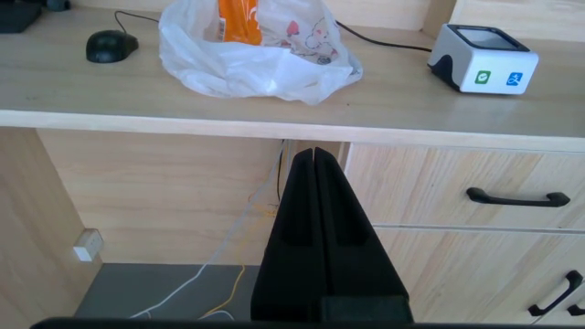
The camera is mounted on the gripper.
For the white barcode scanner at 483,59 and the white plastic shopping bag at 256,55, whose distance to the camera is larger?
The white barcode scanner.
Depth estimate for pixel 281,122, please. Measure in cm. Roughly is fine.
30 centimetres.
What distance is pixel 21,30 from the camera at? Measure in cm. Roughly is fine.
50 centimetres.
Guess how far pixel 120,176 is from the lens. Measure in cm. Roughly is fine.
92 centimetres.
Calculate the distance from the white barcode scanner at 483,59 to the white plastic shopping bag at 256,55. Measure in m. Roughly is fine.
0.32 metres.
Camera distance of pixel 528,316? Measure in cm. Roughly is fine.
58 centimetres.
